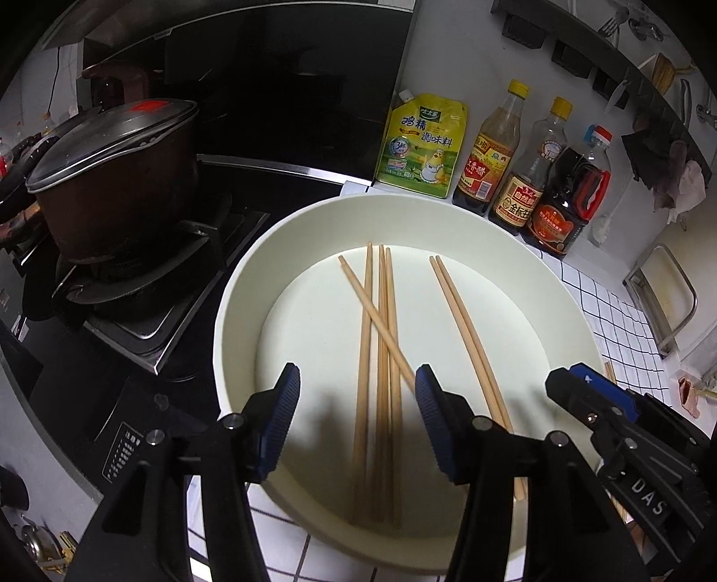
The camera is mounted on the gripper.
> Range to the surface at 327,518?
I'd say 0.112 metres.
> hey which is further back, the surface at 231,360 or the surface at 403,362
The surface at 403,362, by depth.
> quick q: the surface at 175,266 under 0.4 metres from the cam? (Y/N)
Y
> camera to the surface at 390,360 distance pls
I'd say 0.194 metres.
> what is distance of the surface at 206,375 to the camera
Its depth is about 0.184 metres.
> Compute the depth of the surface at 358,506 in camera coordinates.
About 0.126 metres from the camera.
